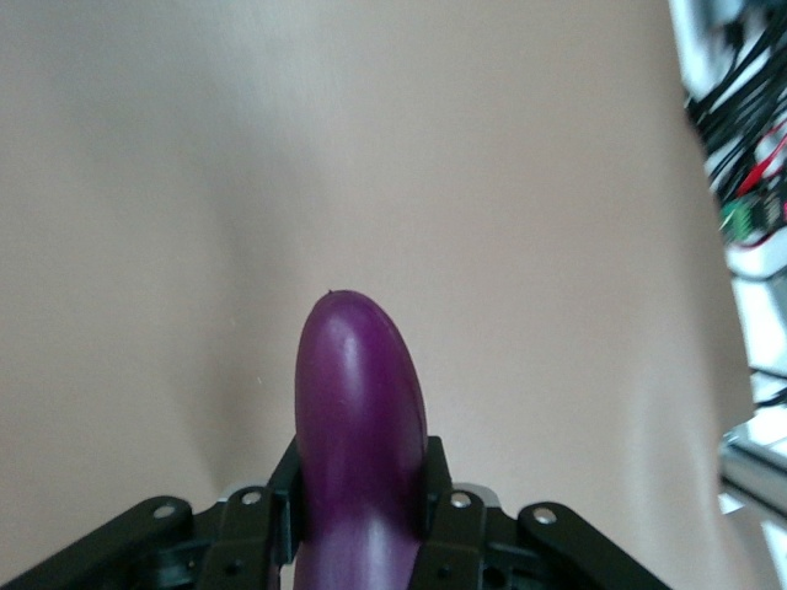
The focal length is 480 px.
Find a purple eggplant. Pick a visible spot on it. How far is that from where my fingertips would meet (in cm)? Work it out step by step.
Where the fingertips would meet: at (367, 480), depth ≈ 16.4 cm
Purple eggplant: at (359, 402), depth ≈ 12.2 cm
Ahead = object depth − fingertip depth = 12.2 − 16.4 = -4.2 cm
Right of the fingertips ≈ 0.1 cm
Down from the fingertips ≈ -3.6 cm
Total distance = √(ahead² + right² + down²) = √((-4.2)² + 0.1² + (-3.6)²) = 5.5 cm
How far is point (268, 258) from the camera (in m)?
0.322
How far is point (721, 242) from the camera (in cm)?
37.8
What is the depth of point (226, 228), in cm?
31.5
